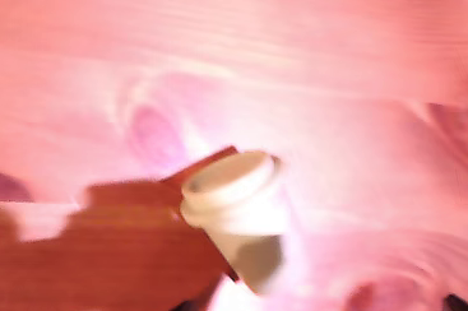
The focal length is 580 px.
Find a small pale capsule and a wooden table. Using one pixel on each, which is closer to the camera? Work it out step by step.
Small pale capsule: pixel (239, 214), depth ≈ 17.9 cm
Wooden table: pixel (393, 29), depth ≈ 23.2 cm
Compare the depths: 17.9 < 23.2
Closer: small pale capsule
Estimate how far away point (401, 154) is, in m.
0.235
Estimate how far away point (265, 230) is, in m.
0.189
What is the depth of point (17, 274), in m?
0.180
